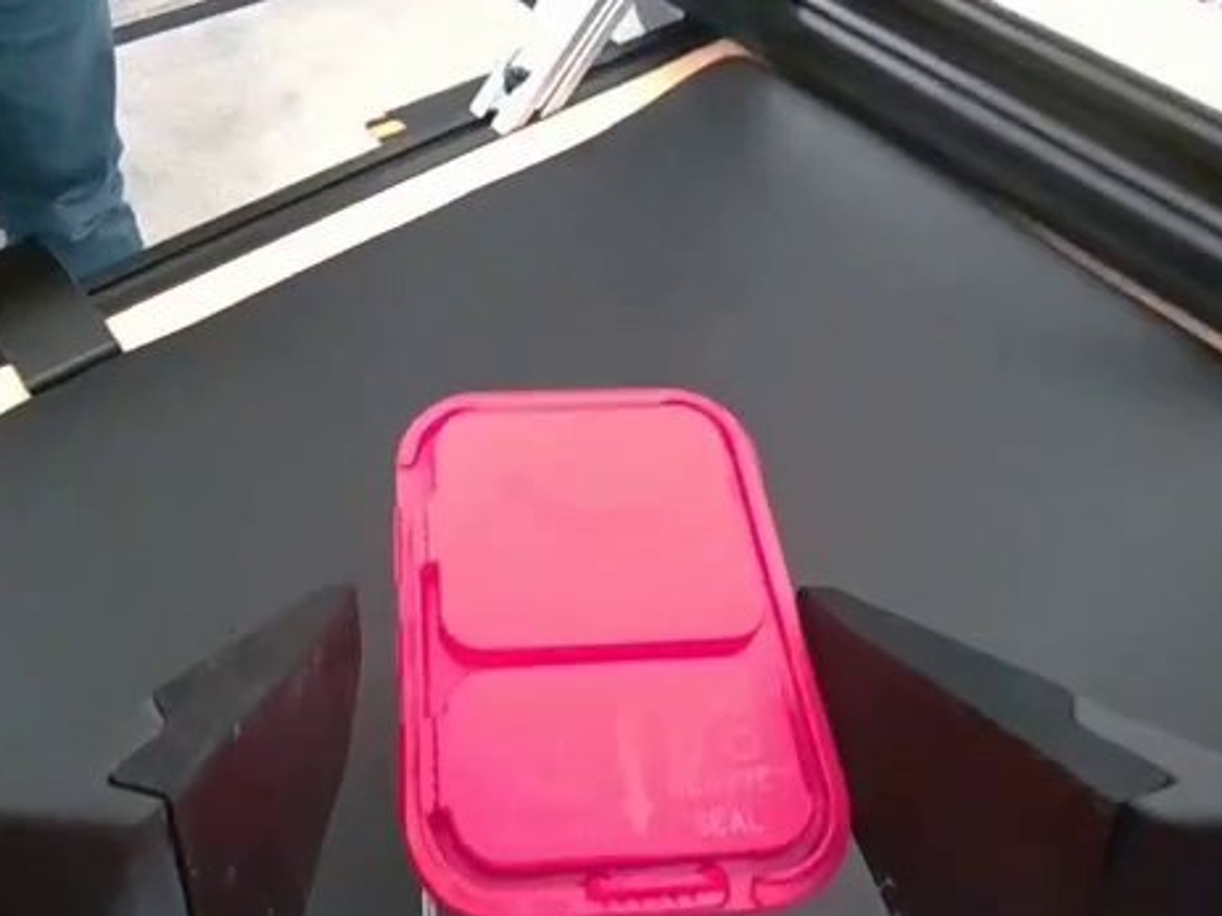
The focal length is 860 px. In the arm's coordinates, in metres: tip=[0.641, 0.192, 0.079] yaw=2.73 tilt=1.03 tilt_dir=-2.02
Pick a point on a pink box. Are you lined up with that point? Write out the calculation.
Pink box: pixel (611, 648)
Where the gripper would land if lowered vertically: (579, 623)
Gap right in the picture ≈ 0.000 m
Gap up in the picture ≈ -0.010 m
Picture right, in the arm's axes = (cos(yaw), sin(yaw)) = (cos(2.73), sin(2.73)) = (-0.916, 0.400)
Picture up, in the arm's axes = (-sin(yaw), cos(yaw)) = (-0.400, -0.916)
Move = gap right × picture right + gap up × picture up = 0.000 × (-0.916, 0.400) + (-0.010) × (-0.400, -0.916) = (0.004, 0.009) m
Target = tip + move = (0.641, 0.192) + (0.004, 0.009) = (0.645, 0.201) m
Length of the move = √(0.004² + 0.009²) = 0.010 m
Lined up (within 0.02 m)? 0.010 < 0.02, so yes
